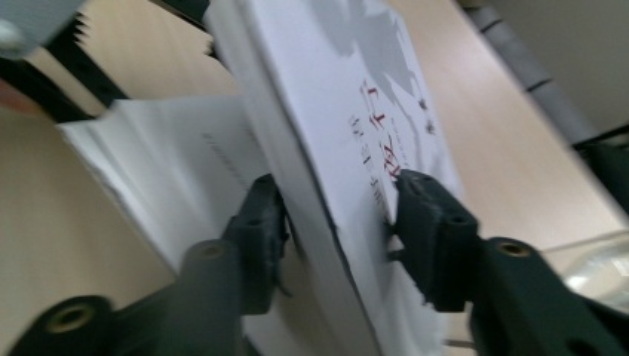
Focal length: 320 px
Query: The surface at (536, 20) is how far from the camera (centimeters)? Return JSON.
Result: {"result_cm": 122.3}
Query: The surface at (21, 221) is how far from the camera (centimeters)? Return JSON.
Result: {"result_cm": 18.2}
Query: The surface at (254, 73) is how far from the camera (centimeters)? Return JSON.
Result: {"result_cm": 9.0}
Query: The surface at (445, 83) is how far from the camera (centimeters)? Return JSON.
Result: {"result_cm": 36.7}
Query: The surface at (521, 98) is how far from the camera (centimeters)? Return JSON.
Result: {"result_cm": 40.7}
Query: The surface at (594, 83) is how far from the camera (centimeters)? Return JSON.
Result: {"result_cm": 113.0}
